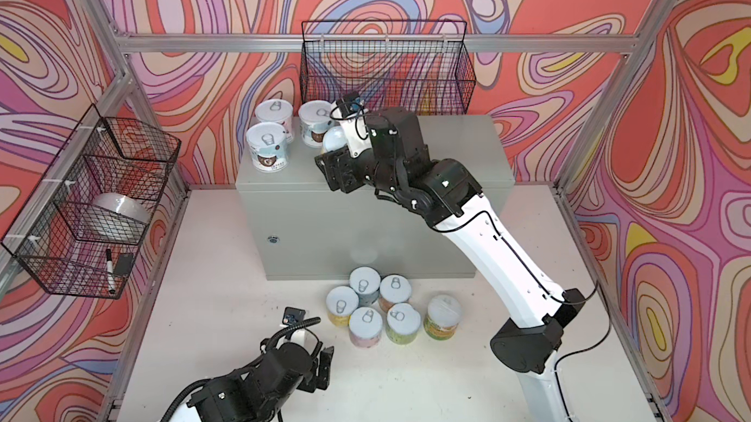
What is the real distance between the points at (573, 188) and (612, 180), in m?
0.198
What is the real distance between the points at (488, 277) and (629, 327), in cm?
70.0
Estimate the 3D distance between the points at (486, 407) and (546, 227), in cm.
55.9
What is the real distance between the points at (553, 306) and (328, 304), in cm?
52.5
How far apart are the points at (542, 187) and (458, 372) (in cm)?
70.4
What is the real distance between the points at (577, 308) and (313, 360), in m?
0.418
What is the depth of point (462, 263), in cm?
54.4
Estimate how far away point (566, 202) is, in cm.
127.1
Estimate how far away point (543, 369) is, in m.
0.566
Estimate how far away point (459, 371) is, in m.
0.874
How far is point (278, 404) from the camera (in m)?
0.609
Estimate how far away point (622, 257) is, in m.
1.010
